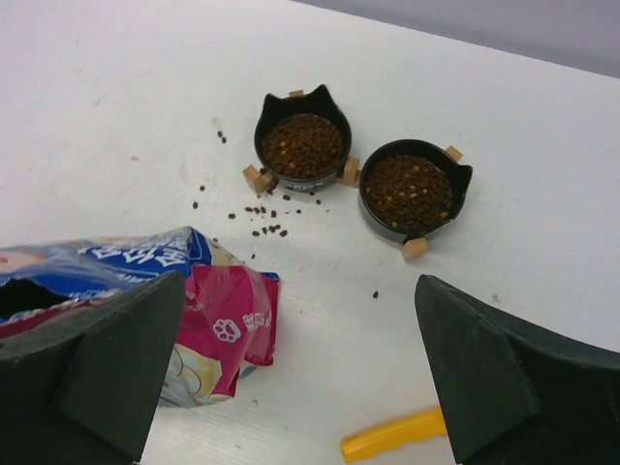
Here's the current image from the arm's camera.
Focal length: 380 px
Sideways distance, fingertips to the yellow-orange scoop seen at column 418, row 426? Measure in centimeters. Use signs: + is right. 11.9
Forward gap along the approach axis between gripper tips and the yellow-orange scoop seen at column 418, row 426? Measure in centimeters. 1.7
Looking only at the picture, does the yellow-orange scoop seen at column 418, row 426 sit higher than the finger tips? no
